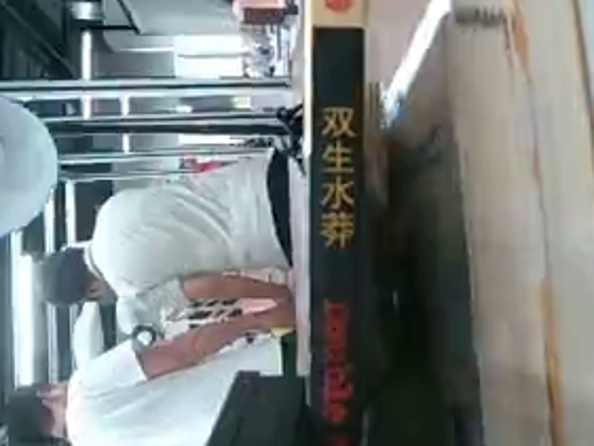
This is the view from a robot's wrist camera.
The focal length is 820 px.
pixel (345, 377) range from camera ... 13.5 cm.
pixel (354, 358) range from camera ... 13.5 cm.
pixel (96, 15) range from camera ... 598.8 cm.
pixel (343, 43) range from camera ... 13.9 cm.
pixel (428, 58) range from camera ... 22.1 cm.
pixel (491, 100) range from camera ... 19.9 cm.
